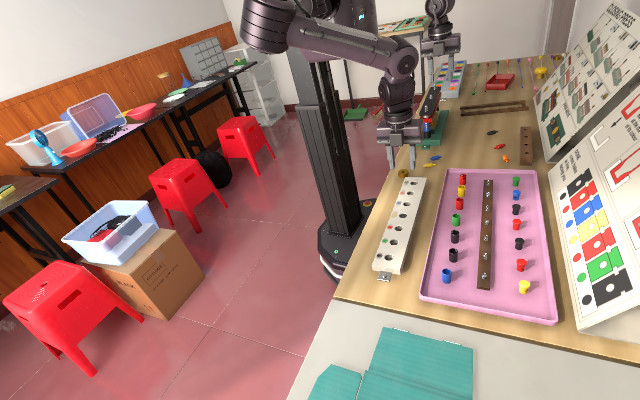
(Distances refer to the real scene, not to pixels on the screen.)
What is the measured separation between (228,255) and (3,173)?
150.3 centimetres

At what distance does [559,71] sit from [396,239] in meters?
0.804

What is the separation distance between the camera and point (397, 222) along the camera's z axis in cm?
71.7

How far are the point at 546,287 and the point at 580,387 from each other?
6.10 inches

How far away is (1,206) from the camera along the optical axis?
1562 mm

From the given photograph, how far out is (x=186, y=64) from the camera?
312.5 centimetres

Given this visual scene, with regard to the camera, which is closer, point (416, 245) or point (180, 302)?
point (416, 245)

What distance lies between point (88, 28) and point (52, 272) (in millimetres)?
1899

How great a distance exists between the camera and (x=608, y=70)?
716mm

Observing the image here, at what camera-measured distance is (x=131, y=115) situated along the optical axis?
2276 millimetres

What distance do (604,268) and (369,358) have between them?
1.217ft

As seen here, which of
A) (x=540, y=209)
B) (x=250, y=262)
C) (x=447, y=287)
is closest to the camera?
(x=447, y=287)

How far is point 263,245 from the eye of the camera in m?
2.050

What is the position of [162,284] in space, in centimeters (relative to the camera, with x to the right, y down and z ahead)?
(-82.1, 44.1, 166.2)

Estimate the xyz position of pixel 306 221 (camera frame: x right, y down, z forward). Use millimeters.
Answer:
(-91, 145, 2150)

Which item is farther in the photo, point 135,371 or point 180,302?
point 180,302

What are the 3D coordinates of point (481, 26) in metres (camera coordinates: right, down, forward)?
(1.398, -1.502, 2.761)

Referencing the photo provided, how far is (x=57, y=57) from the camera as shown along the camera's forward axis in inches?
87.93

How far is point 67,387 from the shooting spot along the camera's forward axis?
152.6 cm

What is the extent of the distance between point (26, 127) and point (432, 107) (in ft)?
8.358

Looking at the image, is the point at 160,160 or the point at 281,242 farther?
the point at 160,160

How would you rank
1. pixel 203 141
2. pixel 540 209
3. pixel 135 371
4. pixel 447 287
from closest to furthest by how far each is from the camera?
pixel 447 287 → pixel 540 209 → pixel 135 371 → pixel 203 141

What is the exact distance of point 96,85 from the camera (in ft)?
8.055
